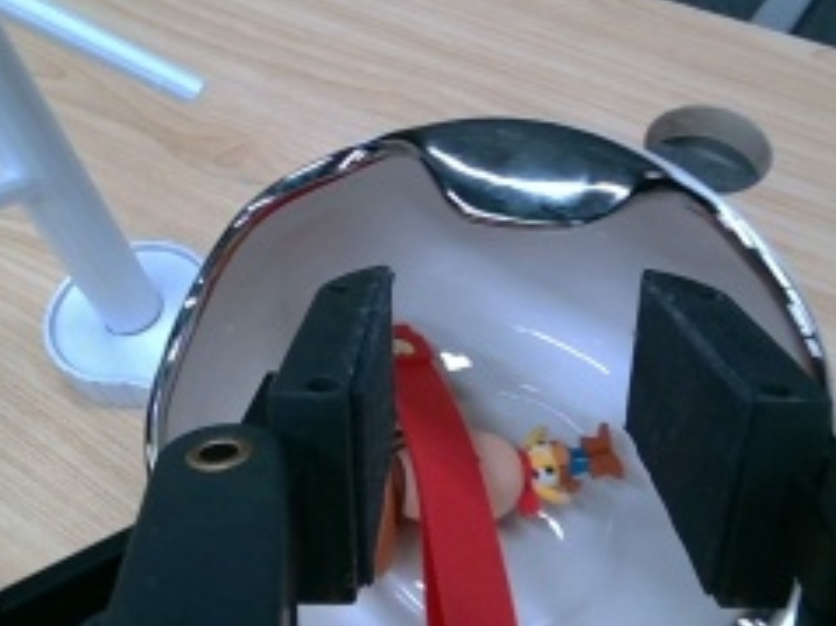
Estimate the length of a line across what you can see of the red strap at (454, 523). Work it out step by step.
Real size: about 1.6 cm
Opposite edges: (421, 528), (494, 519)
Size in pixels = sqrt((494 - 421)^2 + (528 - 519)^2) = 74 px
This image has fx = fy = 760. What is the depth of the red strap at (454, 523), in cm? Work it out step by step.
Distance = focal length * real size / size in pixels = 760 * 1.6 / 74 = 16.4 cm
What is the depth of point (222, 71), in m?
0.343
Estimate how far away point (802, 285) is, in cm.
26.5
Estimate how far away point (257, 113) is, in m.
0.326
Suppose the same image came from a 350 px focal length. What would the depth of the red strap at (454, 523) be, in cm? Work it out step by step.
Distance = focal length * real size / size in pixels = 350 * 1.6 / 74 = 7.6 cm
